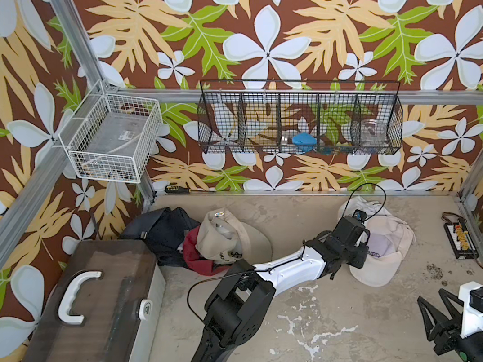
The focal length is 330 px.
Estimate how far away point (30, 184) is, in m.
0.680
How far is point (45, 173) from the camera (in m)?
0.698
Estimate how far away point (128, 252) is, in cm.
88.9
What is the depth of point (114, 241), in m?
1.034
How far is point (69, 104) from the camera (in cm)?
82.0
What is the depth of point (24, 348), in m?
0.662
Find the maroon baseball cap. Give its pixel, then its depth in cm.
(200, 265), 90.2 cm
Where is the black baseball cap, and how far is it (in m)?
(165, 228), 1.025 m
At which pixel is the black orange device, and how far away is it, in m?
(462, 240), 1.075 m
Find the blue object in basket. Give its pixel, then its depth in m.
(305, 141), 0.962 m
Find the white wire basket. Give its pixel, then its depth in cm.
(107, 138), 86.8 cm
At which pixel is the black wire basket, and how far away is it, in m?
(251, 117), 0.998 m
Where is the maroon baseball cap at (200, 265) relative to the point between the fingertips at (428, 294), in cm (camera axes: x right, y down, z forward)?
-51.9, -2.7, 25.1
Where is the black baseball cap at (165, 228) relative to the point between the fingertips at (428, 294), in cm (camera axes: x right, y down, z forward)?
-66.1, -12.7, 37.4
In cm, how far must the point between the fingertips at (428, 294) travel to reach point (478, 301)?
13.5
